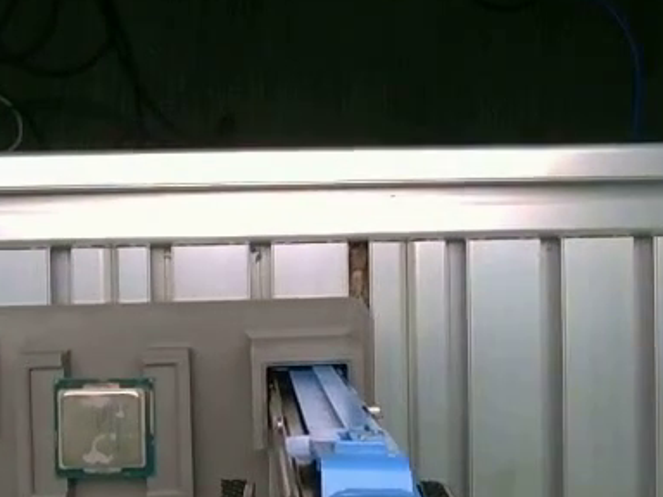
Splitting the image down the middle and listing items per half, on which half's list, left or right, does the processor chip at (104, 427) appear?
left

If something were placed exactly halfway between the processor chip at (104, 427) and the disk, would it appear to the right of the processor chip at (104, 427)?
yes

